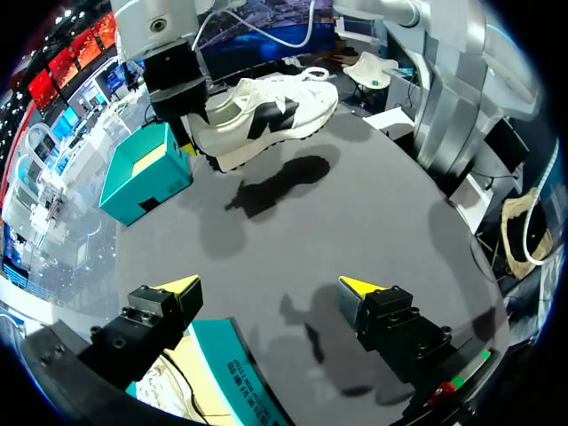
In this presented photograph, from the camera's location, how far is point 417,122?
24.89 inches

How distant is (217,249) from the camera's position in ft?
1.332

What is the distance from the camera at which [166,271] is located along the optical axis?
15.60 inches

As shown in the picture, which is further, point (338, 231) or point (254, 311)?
point (338, 231)

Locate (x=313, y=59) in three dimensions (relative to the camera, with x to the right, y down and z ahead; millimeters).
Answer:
(740, -3190, 2918)

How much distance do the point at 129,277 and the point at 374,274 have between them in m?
0.637

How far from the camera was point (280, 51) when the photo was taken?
203.1cm

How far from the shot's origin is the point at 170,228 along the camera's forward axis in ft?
1.501

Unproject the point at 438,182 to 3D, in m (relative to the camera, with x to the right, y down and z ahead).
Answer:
(0.773, -0.145, 0.650)

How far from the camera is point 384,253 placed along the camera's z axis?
1.108 ft

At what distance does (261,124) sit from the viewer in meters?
0.272

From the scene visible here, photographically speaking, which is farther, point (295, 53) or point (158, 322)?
point (295, 53)

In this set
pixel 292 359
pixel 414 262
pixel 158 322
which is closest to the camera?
pixel 158 322

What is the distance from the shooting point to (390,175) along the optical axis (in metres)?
0.424

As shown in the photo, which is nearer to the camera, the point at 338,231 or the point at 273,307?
the point at 273,307

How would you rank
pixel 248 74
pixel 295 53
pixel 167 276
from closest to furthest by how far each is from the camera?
pixel 167 276 < pixel 295 53 < pixel 248 74

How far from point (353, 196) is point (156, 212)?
0.560 metres

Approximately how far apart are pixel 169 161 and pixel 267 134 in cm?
29.7

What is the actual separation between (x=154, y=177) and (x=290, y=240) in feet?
1.315

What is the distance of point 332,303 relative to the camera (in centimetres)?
31.3

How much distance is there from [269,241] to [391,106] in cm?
135.9

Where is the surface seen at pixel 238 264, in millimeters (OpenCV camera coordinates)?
(-85, 109, 382)

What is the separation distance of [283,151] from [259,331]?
1.508 feet
